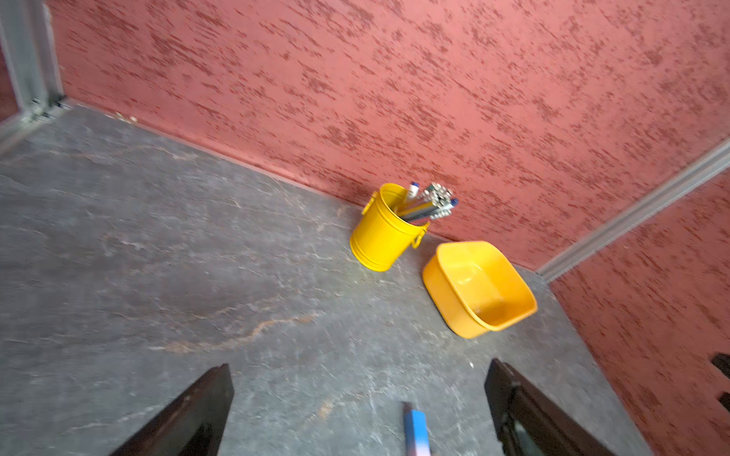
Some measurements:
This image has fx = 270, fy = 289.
**Question:** For this image, determine the depth of the blue-and-pink lipstick at pixel column 416, row 434. Give it in cm. Answer in JSON.
**Answer:** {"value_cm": 31.6}

**Question:** How much is the distance from the blue-and-pink lipstick at pixel column 416, row 434 to the spot at pixel column 627, row 343 (cm)? Answer in JSON.
**Answer:** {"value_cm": 69.8}

**Question:** Does the camera see the spot at pixel column 668, row 320 from a shorter distance than the spot at pixel column 413, row 52? Answer in JSON.
**Answer:** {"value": false}

**Question:** What's the camera's distance to the spot at pixel column 627, row 343 (cm)? Answer in JSON.
**Answer:** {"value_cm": 68.3}

